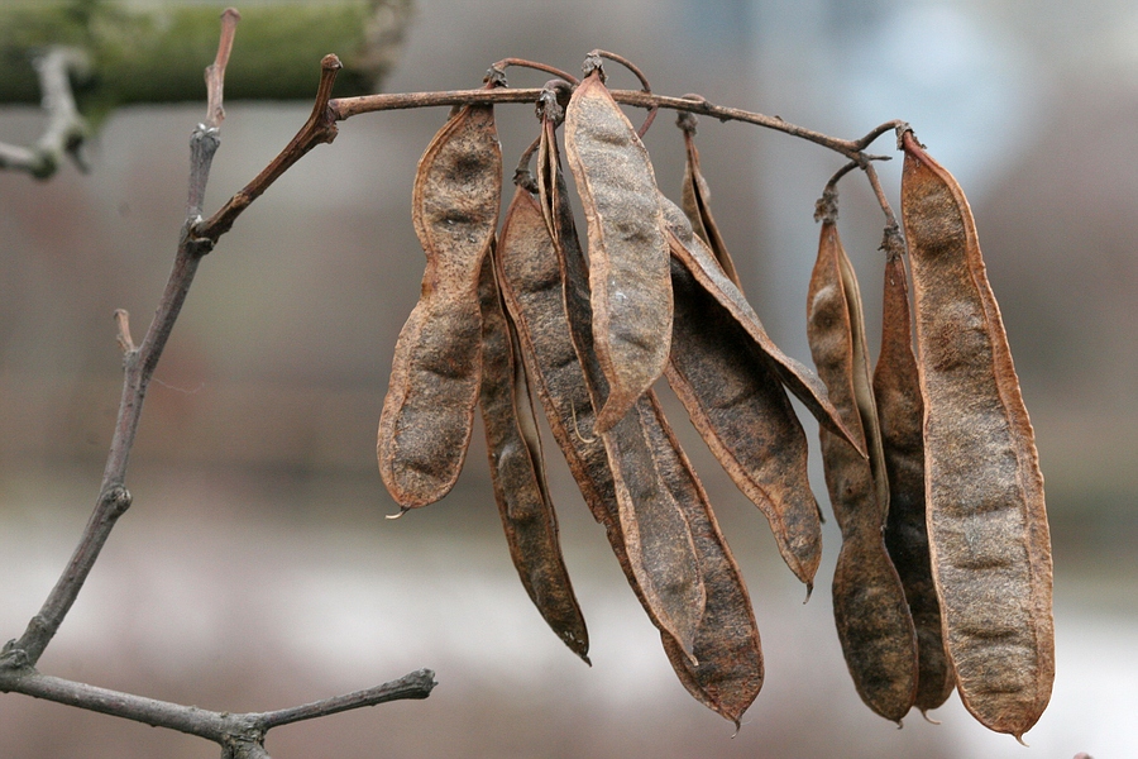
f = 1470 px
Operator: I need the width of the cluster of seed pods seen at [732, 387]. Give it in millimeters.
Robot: About 102 mm across.
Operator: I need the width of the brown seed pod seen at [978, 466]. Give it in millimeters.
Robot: About 15 mm across.
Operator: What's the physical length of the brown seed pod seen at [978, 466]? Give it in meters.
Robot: It measures roughly 0.083 m.
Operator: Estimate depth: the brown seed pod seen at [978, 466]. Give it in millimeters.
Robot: Approximately 200 mm.
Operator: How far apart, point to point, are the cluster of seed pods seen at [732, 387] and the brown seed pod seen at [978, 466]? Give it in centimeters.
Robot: Straight line: 3.5 cm.
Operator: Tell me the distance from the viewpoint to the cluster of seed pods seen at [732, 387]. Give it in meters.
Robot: The depth is 0.200 m.
